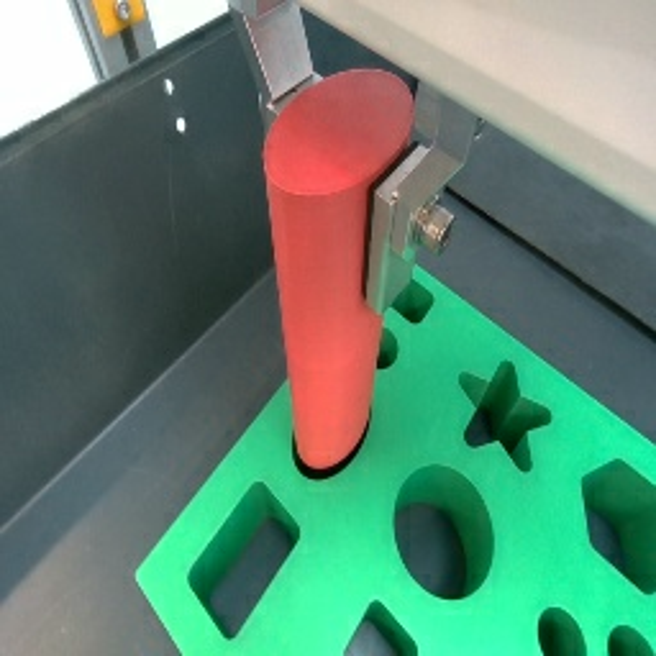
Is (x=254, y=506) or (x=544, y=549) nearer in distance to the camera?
(x=544, y=549)

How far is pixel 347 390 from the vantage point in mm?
165

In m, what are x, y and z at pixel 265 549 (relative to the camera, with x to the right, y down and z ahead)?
(-0.035, 0.104, 0.248)

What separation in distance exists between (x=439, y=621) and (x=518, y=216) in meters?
0.28

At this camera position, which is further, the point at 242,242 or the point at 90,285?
the point at 242,242

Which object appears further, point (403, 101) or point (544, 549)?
point (544, 549)

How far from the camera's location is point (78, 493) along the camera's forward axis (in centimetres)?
26.6

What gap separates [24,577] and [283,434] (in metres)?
0.17

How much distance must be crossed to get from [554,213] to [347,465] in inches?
10.30

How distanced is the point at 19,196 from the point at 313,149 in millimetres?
191

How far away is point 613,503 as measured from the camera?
240 millimetres

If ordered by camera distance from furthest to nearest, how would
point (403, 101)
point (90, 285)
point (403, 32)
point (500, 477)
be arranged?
point (90, 285)
point (500, 477)
point (403, 101)
point (403, 32)

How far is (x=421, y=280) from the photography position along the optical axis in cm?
28.4

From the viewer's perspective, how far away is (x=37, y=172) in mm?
214

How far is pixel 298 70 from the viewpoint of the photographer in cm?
12.5

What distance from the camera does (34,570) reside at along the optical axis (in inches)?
9.63

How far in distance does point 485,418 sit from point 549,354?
7.7 cm

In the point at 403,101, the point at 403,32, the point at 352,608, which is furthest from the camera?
the point at 352,608

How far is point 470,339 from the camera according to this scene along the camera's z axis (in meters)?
0.26

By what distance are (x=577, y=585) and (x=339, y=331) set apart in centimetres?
16.3

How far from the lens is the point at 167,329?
0.30 m

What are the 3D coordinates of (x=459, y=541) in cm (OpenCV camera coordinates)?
(8.7, 10.1, 24.9)

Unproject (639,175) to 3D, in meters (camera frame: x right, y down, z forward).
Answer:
(0.050, -0.018, 0.063)
